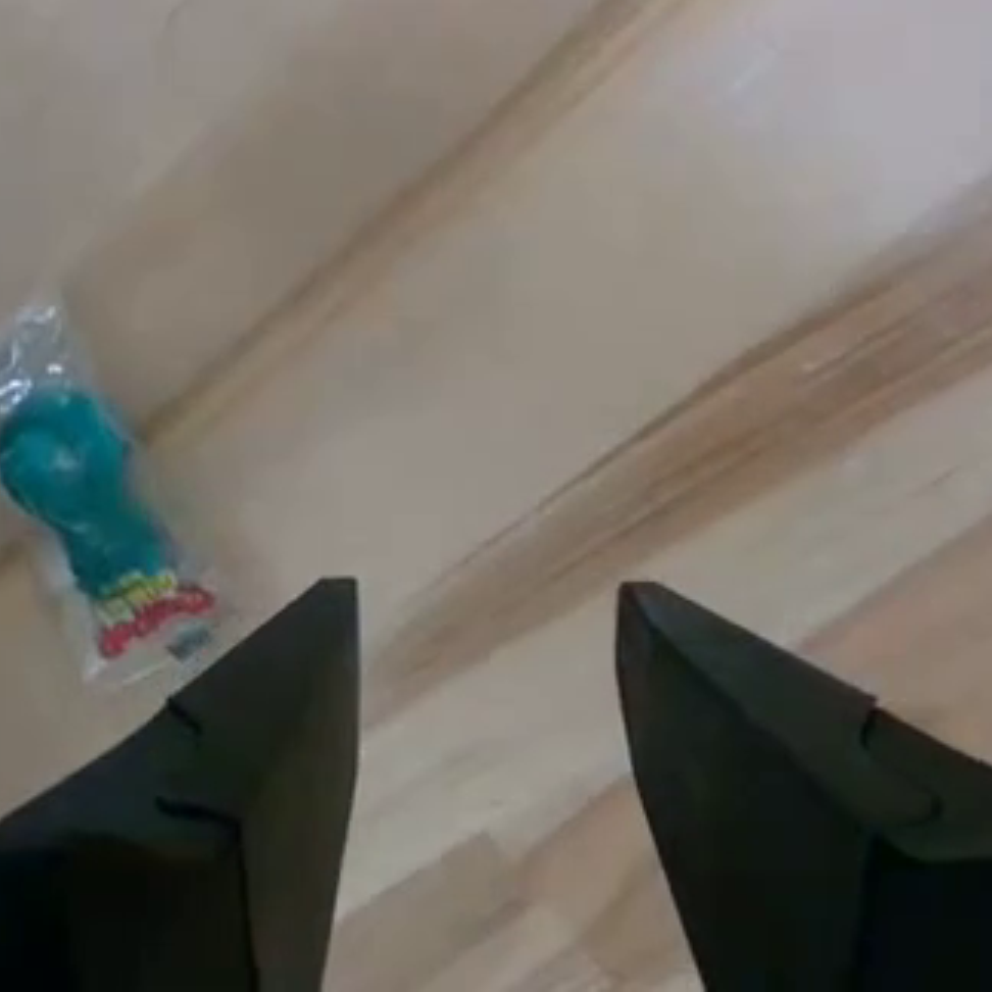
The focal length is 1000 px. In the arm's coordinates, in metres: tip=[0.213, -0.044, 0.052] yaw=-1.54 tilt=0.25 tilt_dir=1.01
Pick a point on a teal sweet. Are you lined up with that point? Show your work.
Teal sweet: at (78, 488)
Where the gripper would land: (538, 485)
Gap right in the picture ≈ -0.085 m
Gap up in the picture ≈ -0.004 m
Picture right, in the arm's axes = (cos(yaw), sin(yaw)) = (cos(-1.54), sin(-1.54)) = (0.031, -1.000)
Picture up, in the arm's axes = (-sin(yaw), cos(yaw)) = (1.000, 0.031)
Move = gap right × picture right + gap up × picture up = -0.085 × (0.031, -1.000) + (-0.004) × (1.000, 0.031) = (-0.007, 0.085) m
Target = tip + move = (0.213, -0.044) + (-0.007, 0.085) = (0.206, 0.041) m
Distance to move = √((-0.007)² + 0.085²) = 0.085 m
Lined up (within 0.02 m)? 0.085 ≥ 0.02, so no
